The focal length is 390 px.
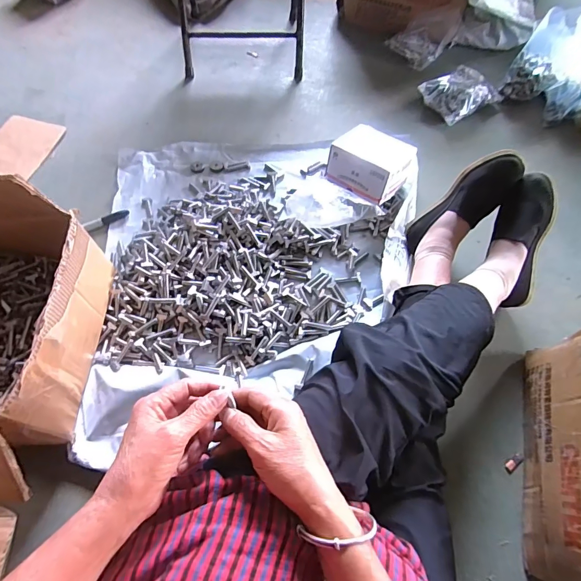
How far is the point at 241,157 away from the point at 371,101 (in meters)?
0.421

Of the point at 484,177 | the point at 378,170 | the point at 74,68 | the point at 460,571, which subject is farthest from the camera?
the point at 74,68

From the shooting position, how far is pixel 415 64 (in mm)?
1146

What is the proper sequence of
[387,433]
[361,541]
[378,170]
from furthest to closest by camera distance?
[378,170], [387,433], [361,541]

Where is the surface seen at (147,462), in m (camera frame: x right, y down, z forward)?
(-0.110, 0.132, 0.297)

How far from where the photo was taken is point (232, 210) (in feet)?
2.586

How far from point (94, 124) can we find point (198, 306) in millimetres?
633

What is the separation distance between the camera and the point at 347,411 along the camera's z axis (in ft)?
1.258

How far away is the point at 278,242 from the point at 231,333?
8.38 inches

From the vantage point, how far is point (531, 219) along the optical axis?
679 mm

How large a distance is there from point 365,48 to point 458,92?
1.267ft

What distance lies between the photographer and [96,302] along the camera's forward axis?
0.690m

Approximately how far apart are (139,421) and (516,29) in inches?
56.87

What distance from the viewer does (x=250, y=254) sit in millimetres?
757

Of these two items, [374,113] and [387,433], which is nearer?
[387,433]

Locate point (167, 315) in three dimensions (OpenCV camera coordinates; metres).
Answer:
(-0.229, 0.046, 0.719)

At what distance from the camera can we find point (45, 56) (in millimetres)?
1138

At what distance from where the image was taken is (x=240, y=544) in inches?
11.62

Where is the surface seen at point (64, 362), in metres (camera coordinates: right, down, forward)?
(-0.344, 0.110, 0.590)

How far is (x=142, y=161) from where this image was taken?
0.926 metres

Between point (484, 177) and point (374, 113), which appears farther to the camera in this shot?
point (374, 113)

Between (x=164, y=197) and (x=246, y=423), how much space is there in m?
0.685

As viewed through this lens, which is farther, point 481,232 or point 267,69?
point 267,69
